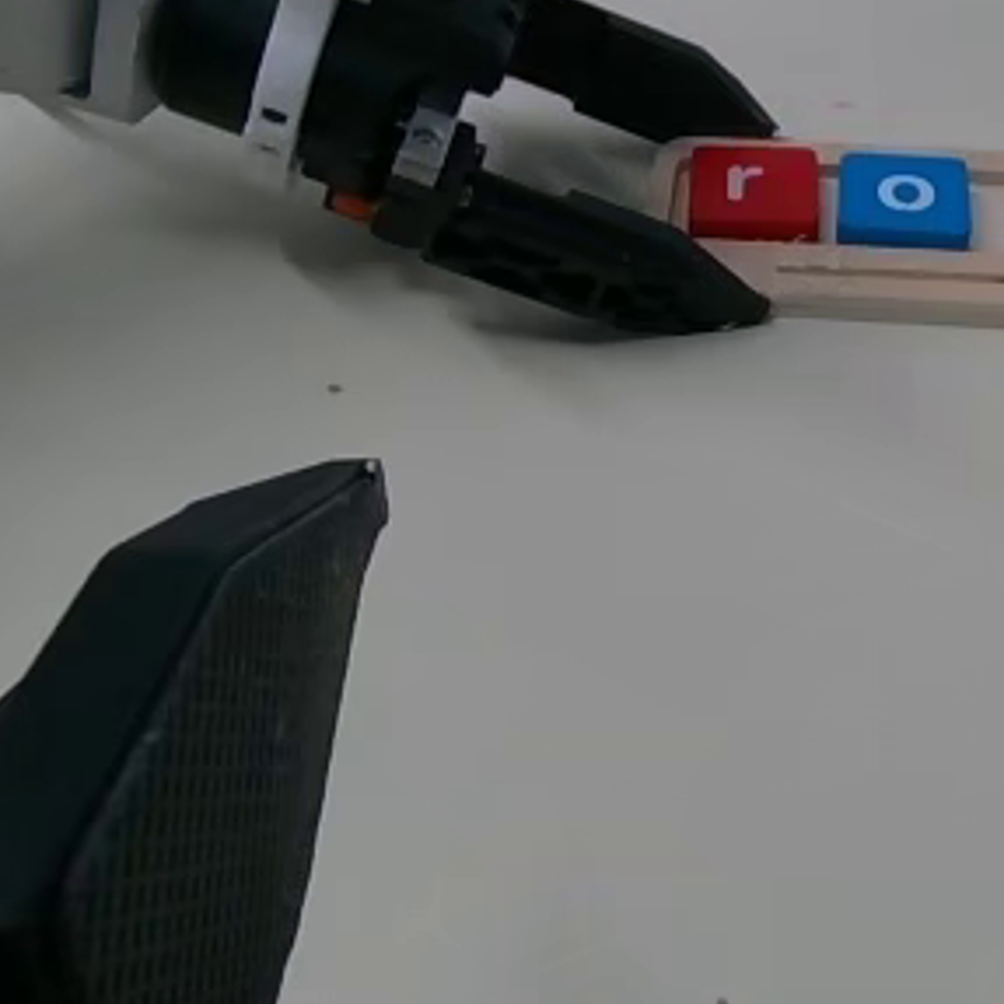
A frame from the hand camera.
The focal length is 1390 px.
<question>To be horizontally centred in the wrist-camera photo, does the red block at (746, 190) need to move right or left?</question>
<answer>Left.</answer>
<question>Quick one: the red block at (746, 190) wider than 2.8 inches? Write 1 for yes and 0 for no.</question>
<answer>0</answer>
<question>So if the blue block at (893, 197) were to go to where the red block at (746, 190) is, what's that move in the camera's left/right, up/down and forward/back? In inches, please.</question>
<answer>Left: 1.4 inches, up: 0.1 inches, back: 0.0 inches.</answer>
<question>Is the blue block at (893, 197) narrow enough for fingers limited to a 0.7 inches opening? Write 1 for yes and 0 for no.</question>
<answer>0</answer>
